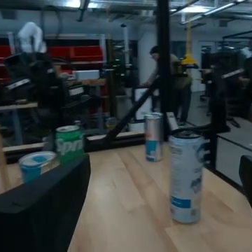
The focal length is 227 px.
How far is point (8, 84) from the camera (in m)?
0.531
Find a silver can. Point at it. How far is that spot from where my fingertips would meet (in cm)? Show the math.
Where the fingertips would meet: at (171, 167), depth ≈ 11.0 cm
Silver can: at (185, 175), depth ≈ 36.9 cm
Ahead = object depth − fingertip depth = 36.9 − 11.0 = 25.9 cm
Right of the fingertips ≈ 4.7 cm
Down from the fingertips ≈ 5.8 cm
Straight-line distance = √(ahead² + right² + down²) = √(25.9² + 4.7² + 5.8²) = 27.0 cm
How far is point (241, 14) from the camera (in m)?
4.531
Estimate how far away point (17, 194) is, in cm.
6.4
